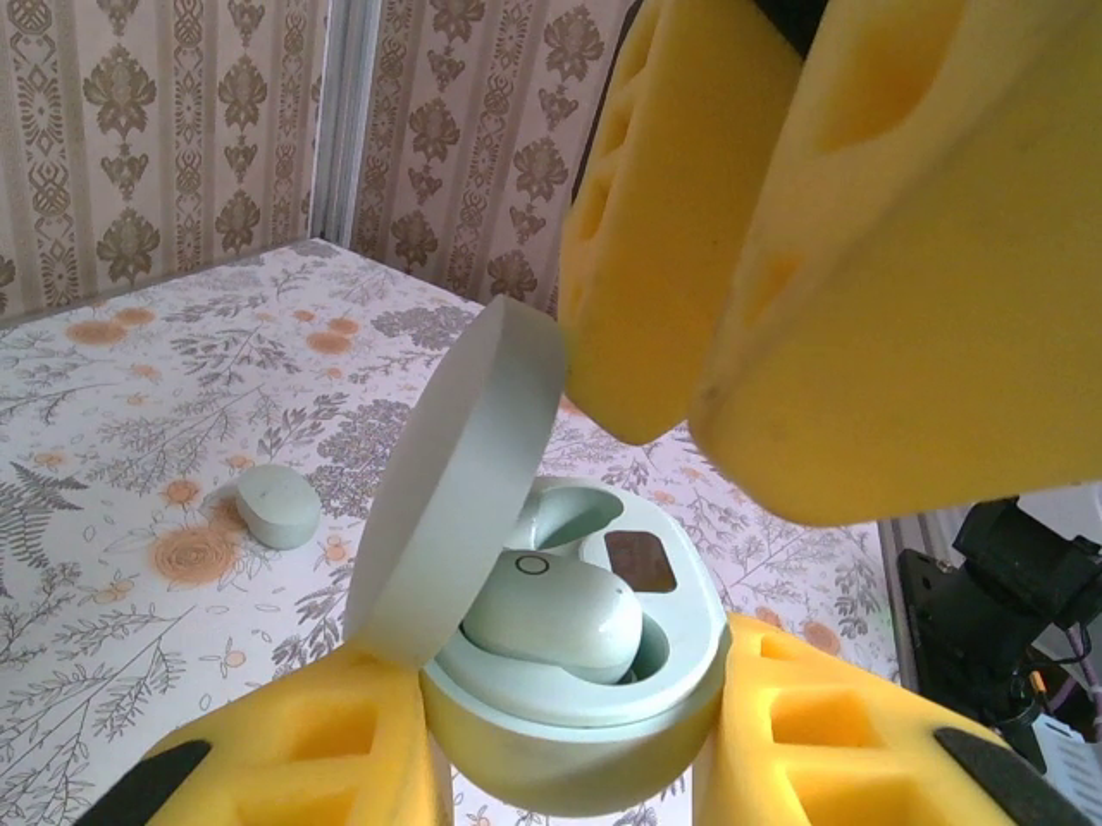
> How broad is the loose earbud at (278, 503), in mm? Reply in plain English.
To grasp the loose earbud at (278, 503), the gripper must open about 44 mm.
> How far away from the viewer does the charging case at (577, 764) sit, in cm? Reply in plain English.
The camera is separated from the charging case at (577, 764) by 6.8 cm.
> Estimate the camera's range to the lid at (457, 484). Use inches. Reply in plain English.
From the lens, the lid at (457, 484) is about 2.6 in away.
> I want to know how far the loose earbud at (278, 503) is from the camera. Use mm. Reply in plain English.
Measured from the camera, the loose earbud at (278, 503) is 401 mm away.
